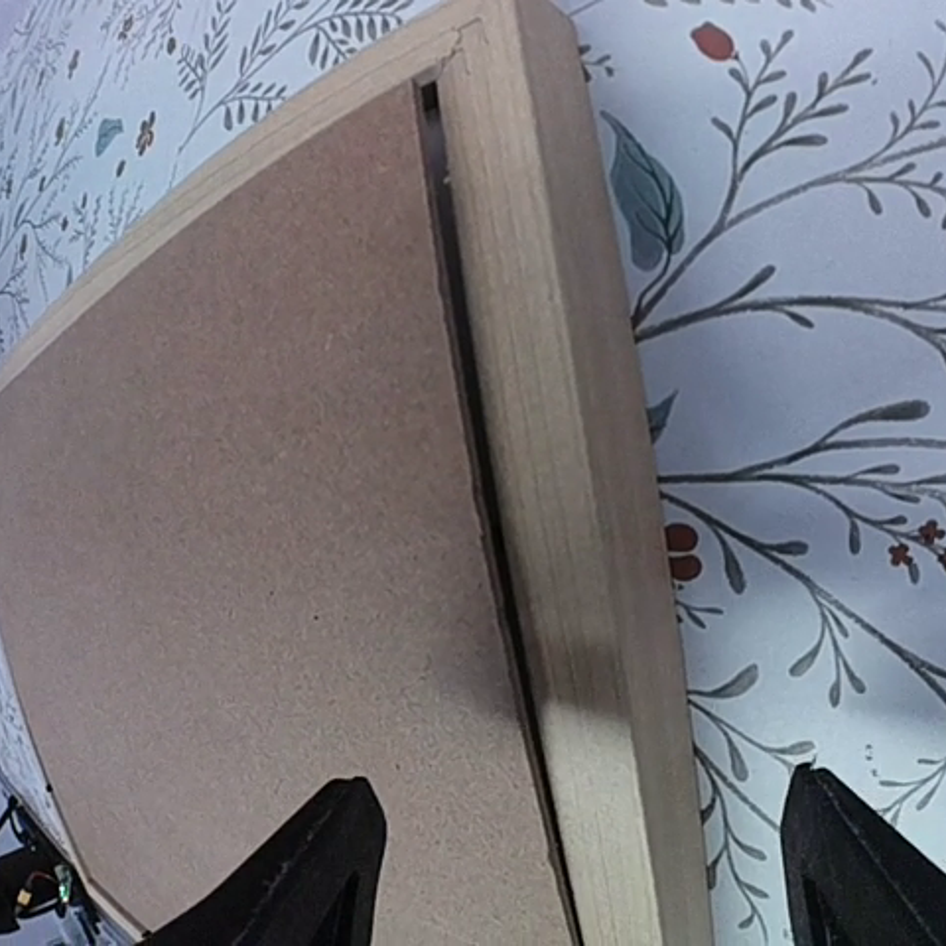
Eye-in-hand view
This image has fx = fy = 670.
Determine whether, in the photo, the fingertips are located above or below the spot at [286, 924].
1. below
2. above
2
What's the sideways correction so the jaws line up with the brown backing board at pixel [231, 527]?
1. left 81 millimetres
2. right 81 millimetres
1
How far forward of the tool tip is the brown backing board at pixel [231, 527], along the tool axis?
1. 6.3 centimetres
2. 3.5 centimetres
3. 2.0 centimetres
1
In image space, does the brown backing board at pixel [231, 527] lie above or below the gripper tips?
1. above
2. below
1
